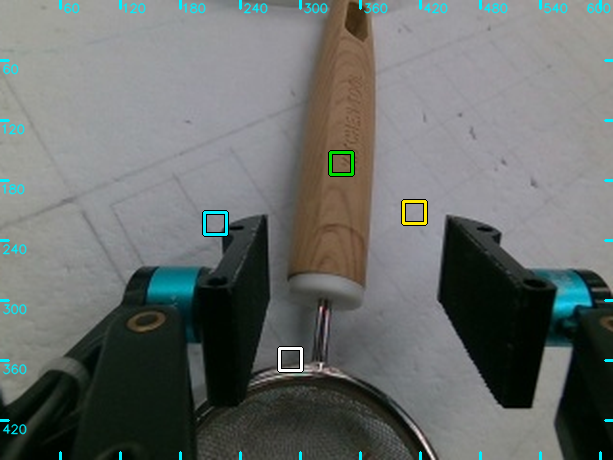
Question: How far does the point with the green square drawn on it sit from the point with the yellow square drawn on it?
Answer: Best guess: 3.6 centimeters.

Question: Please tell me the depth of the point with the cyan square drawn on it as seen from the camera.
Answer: It's roughly 12.0 centimeters from the lens.

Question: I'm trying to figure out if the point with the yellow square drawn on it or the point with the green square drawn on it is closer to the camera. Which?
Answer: The point with the green square drawn on it is nearer the lens.

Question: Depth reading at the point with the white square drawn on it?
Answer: I'd say 10.8 centimeters.

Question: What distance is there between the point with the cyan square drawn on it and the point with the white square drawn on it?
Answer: roughly 4.3 centimeters

